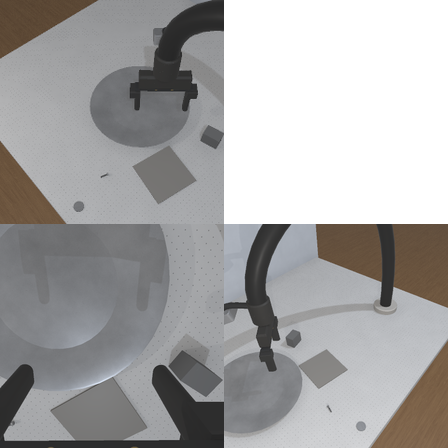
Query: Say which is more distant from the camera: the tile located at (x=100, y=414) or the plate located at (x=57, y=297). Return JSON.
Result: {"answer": "tile"}
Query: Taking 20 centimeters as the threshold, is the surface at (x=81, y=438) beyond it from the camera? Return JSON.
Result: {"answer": true}
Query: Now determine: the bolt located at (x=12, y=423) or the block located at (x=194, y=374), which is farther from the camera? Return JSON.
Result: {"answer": "bolt"}
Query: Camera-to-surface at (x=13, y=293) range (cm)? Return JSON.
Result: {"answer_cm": 20.6}
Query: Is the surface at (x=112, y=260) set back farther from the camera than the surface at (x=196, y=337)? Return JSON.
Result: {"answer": false}
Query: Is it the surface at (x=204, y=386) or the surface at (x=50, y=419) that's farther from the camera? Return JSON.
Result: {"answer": "surface at (x=50, y=419)"}
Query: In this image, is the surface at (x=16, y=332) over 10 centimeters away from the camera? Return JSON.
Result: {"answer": true}
